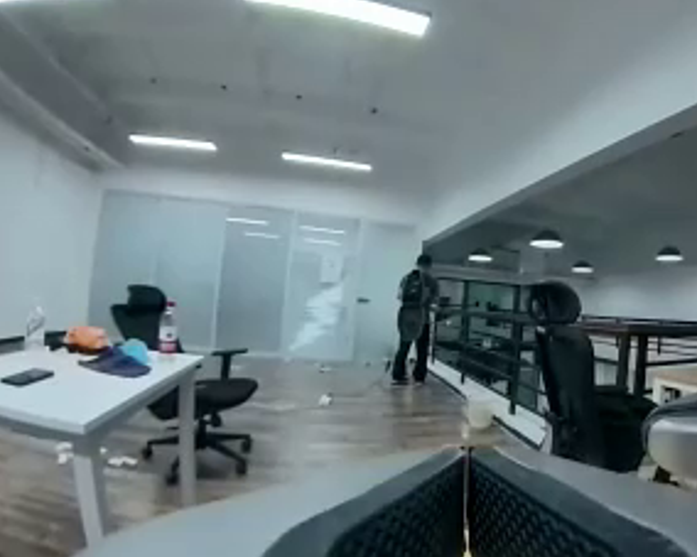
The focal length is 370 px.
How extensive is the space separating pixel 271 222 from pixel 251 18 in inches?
129.93

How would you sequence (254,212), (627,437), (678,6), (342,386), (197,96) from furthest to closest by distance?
(254,212), (197,96), (342,386), (678,6), (627,437)

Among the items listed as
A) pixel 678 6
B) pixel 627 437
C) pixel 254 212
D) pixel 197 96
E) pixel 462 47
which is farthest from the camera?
pixel 254 212

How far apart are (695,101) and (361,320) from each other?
5507mm

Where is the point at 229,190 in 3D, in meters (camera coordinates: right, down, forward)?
(-2.030, -1.453, 6.330)

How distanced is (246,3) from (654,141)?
3840 mm

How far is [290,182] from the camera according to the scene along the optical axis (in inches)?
252.04

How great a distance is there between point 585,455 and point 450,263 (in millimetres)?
5790

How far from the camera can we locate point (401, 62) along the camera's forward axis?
388.3 centimetres

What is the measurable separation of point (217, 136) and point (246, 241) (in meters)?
1.887

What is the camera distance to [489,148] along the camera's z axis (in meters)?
3.841

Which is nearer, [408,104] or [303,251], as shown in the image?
[408,104]

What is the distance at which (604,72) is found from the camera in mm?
1900

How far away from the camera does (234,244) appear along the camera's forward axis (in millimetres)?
6260

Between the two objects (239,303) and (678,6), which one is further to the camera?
(239,303)

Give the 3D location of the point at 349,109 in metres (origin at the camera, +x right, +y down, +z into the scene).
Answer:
(-0.069, -2.490, 5.281)

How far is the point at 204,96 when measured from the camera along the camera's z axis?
5433 mm

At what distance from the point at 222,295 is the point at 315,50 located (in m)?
3.933

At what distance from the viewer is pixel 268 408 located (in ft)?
11.396

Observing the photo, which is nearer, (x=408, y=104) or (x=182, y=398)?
(x=182, y=398)

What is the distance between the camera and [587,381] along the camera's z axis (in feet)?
3.192

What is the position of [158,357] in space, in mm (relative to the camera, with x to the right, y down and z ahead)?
(-782, 314, 1518)

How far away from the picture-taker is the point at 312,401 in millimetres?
3788
